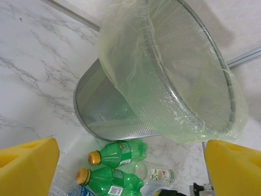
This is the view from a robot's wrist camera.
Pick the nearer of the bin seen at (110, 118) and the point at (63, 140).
bin seen at (110, 118)
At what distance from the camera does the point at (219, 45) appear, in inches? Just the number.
26.2
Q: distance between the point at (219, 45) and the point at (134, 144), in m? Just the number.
0.560
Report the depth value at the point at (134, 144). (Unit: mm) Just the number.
408
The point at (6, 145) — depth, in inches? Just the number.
11.4
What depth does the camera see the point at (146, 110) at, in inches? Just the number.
8.8
